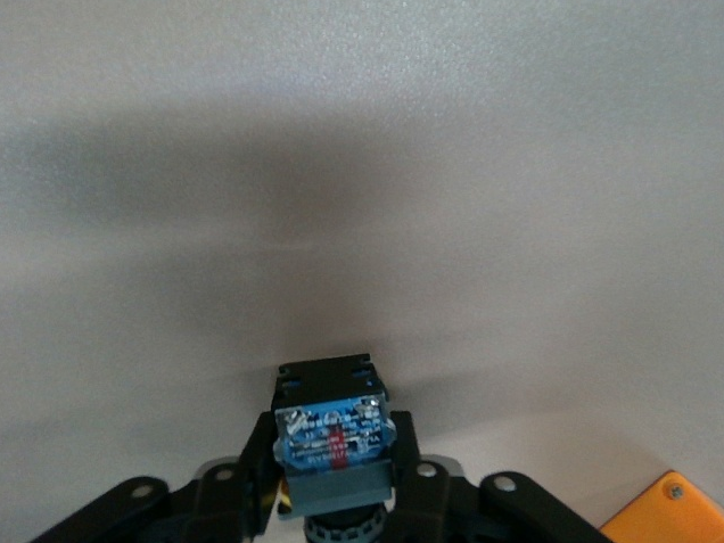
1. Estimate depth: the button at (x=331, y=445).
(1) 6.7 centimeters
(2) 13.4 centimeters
2
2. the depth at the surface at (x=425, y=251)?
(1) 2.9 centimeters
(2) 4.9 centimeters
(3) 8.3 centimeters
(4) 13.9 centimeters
4
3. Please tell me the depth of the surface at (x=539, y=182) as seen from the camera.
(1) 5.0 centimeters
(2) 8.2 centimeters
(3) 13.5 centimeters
3
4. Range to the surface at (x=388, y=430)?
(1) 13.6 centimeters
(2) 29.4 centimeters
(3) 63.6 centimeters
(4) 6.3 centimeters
1
